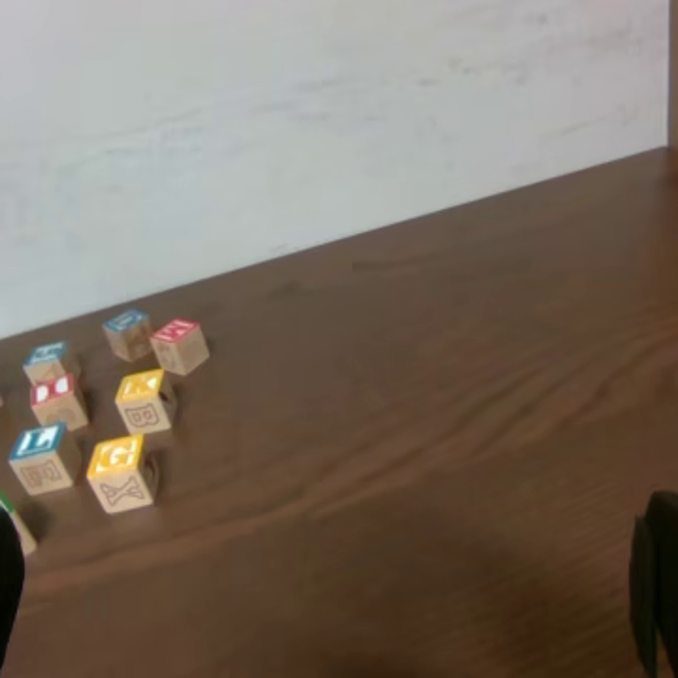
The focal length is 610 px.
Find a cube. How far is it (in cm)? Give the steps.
Position in the image: (44, 458)
Endpoints: (38, 428), (52, 490)
Size in pixels = √((52 - 38)² + (490 - 428)²) = 64 px
Actual size ≈ 4.0 cm
Depth = focal length · actual size / size in pixels = 610 · 4.0 / 64 = 38.1 cm
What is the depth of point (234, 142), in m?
0.57
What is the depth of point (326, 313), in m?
0.51
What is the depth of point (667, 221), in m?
0.53
